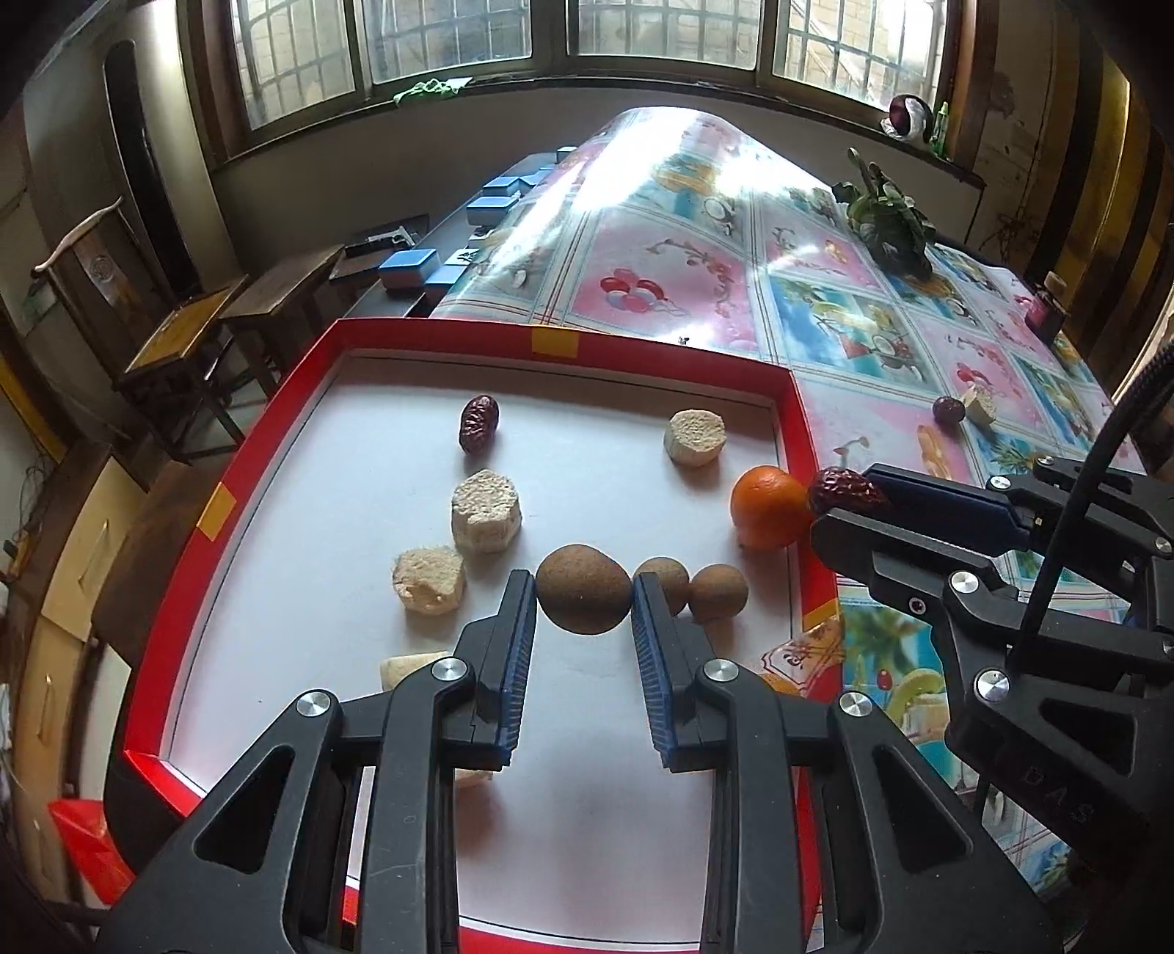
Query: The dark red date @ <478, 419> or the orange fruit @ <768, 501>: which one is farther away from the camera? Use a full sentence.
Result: In this photo, of the dark red date @ <478, 419> and the orange fruit @ <768, 501>, the more distant one is the dark red date.
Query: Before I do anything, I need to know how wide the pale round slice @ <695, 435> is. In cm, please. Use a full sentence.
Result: The width of the pale round slice @ <695, 435> is 2.8 centimeters.
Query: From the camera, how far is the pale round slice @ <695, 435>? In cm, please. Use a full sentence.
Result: Looking through the camera, the pale round slice @ <695, 435> is about 20.0 centimeters away.
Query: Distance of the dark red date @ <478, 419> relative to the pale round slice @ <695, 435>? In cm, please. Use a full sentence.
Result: Taking depth into account, the pale round slice @ <695, 435> and the dark red date @ <478, 419> are 9.8 centimeters apart.
